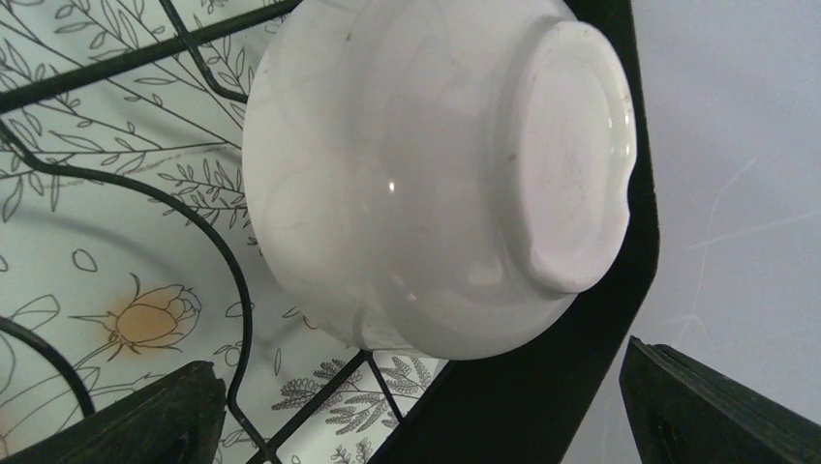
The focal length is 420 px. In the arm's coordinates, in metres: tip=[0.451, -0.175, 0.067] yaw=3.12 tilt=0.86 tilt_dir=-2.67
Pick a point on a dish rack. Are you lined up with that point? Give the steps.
Dish rack: at (44, 89)
Where the gripper would land if lowered straight down: (301, 331)
Error right in the picture ≈ -0.059 m
Error up in the picture ≈ 0.067 m
Picture right, in the arm's axes = (cos(yaw), sin(yaw)) = (cos(3.12), sin(3.12)) = (-1.000, 0.022)
Picture up, in the arm's axes = (-sin(yaw), cos(yaw)) = (-0.022, -1.000)
Move = error right · picture right + error up · picture up = -0.059 · (-1.000, 0.022) + 0.067 · (-0.022, -1.000) = (0.058, -0.068) m
New position = tip + move = (0.451, -0.175) + (0.058, -0.068) = (0.509, -0.243) m
Length of the move = √(0.058² + (-0.068)²) = 0.089 m
Lined up (within 0.02 m)? 0.089 ≥ 0.02, so no
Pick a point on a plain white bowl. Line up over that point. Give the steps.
Plain white bowl: at (440, 137)
Where the gripper would land if lowered straight down: (301, 331)
Error right in the picture ≈ -0.010 m, ignoring height (the point only appears right of the landing spot because of the viewpoint)
Error up in the picture ≈ 0.053 m
Picture right, in the arm's axes = (cos(yaw), sin(yaw)) = (cos(3.12), sin(3.12)) = (-1.000, 0.022)
Picture up, in the arm's axes = (-sin(yaw), cos(yaw)) = (-0.022, -1.000)
Move = error right · picture right + error up · picture up = -0.010 · (-1.000, 0.022) + 0.053 · (-0.022, -1.000) = (0.009, -0.053) m
New position = tip + move = (0.451, -0.175) + (0.009, -0.053) = (0.460, -0.228) m
Length of the move = √(0.009² + (-0.053)²) = 0.054 m
Already lined up (within 0.02 m)? 0.054 ≥ 0.02, so no
